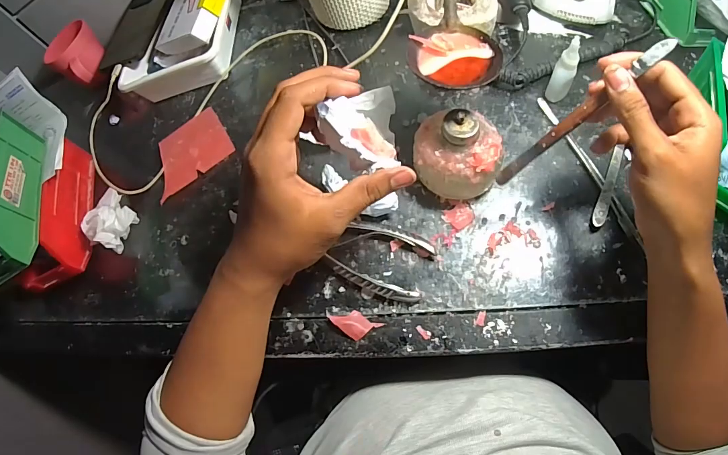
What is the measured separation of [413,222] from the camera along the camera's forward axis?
36.1 cm

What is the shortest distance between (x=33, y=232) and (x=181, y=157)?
7.35 inches

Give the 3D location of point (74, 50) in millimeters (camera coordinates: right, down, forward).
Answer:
(-394, -262, 430)

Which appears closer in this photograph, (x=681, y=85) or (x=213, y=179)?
(x=681, y=85)

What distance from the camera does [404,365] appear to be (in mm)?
437

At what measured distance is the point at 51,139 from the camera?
37.6 cm

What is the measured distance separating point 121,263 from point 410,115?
0.347 m

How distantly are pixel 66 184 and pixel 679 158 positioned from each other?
22.49 inches

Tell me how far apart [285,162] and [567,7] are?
0.376 m

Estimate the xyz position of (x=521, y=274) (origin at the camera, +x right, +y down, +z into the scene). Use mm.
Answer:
(133, 37, 330)

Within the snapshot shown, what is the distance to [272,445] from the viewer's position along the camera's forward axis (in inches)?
17.24

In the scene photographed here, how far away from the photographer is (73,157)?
0.415 m

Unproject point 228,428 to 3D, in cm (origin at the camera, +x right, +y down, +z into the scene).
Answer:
(-11.6, 16.6, 30.5)

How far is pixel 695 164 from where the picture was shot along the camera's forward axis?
0.186 meters

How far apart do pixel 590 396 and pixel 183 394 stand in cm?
54.9

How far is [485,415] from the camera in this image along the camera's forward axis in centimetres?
29.9

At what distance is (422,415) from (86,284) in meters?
0.400

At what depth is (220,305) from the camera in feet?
0.943

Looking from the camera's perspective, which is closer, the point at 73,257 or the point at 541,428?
the point at 541,428

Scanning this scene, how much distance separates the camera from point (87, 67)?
45.3 cm

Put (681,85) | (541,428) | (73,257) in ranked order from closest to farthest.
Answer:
1. (681,85)
2. (541,428)
3. (73,257)

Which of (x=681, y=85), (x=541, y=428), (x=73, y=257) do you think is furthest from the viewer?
(x=73, y=257)
